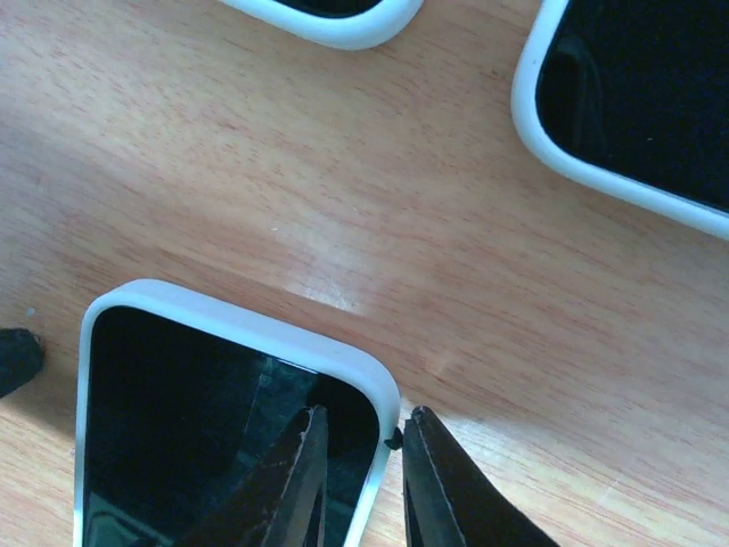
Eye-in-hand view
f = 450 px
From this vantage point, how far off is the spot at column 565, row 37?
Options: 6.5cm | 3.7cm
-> 6.5cm
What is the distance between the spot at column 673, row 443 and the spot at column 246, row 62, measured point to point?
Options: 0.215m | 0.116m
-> 0.116m
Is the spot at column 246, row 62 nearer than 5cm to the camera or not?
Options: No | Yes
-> No
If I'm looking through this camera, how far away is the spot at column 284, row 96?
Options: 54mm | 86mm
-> 86mm
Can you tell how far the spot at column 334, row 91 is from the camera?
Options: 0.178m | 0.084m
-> 0.084m
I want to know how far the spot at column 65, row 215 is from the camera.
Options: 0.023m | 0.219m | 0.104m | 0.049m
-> 0.104m
